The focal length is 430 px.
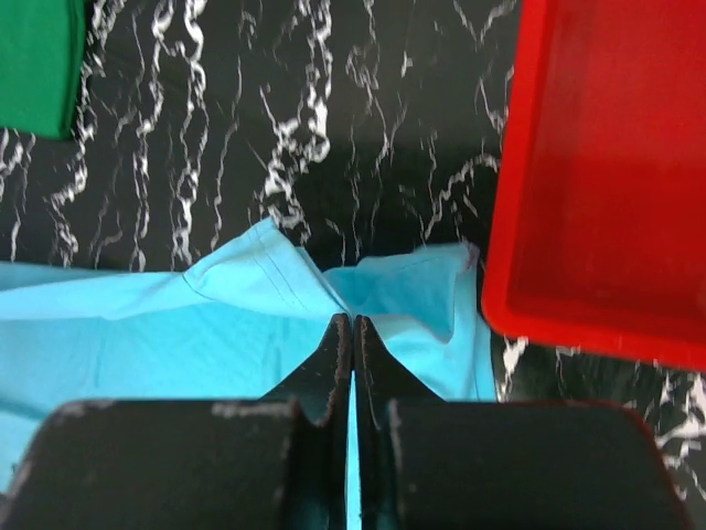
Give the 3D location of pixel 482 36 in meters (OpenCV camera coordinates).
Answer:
(0.096, -0.179, 0.329)

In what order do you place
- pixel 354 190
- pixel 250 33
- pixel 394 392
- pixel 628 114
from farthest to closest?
pixel 250 33 → pixel 354 190 → pixel 628 114 → pixel 394 392

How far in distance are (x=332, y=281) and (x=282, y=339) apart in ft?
0.239

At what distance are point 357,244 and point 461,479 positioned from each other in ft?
1.112

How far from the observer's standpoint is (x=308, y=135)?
1.246ft

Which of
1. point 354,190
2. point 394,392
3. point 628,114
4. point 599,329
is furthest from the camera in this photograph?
point 354,190

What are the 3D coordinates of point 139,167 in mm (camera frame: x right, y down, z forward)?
(-226, -106, 444)

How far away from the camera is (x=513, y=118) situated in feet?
0.821

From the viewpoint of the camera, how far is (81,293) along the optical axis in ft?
1.507

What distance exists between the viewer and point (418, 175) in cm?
34.9

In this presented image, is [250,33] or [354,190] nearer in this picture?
[354,190]

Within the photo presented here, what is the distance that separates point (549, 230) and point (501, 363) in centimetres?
10.7

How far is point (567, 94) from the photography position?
0.310 metres

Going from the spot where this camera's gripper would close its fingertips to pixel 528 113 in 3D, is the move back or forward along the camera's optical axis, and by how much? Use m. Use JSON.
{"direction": "forward", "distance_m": 0.098}

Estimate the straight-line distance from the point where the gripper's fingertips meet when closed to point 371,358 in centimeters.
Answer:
4.6

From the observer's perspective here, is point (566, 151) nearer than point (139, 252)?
Yes

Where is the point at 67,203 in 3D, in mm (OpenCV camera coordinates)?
(-325, -74, 479)

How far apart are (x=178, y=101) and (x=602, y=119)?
1.239ft

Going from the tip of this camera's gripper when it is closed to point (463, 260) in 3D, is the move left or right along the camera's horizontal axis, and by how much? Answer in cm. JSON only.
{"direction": "right", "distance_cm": 8.2}

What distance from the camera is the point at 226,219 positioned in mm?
410

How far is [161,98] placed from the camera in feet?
1.418

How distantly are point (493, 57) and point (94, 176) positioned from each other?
1.371ft

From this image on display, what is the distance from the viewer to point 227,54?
0.405 metres

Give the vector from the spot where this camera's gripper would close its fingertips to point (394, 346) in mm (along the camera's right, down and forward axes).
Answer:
(29, 38, 174)

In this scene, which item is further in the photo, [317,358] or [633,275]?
[633,275]

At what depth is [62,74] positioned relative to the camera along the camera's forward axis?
45.7cm

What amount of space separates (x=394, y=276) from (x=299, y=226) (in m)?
0.099
